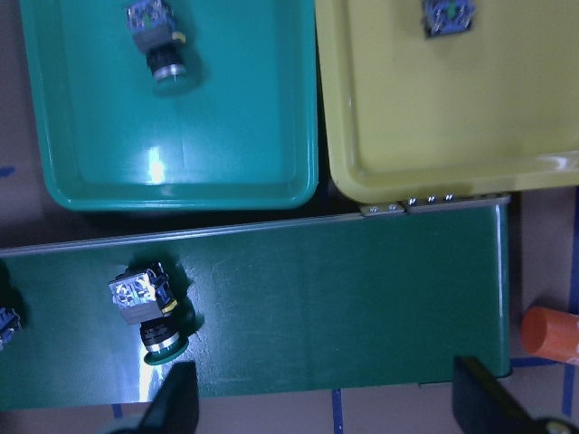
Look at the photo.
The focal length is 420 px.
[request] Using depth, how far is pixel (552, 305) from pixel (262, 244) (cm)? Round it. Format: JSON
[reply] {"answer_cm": 29}
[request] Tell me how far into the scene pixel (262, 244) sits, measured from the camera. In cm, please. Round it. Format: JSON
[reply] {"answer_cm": 34}
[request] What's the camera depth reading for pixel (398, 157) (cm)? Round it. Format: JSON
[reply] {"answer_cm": 38}
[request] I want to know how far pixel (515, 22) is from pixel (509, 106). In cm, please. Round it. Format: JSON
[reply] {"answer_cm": 7}
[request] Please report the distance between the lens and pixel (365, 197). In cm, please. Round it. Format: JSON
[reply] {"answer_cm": 37}
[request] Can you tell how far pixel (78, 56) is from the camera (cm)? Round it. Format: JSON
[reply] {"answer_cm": 38}
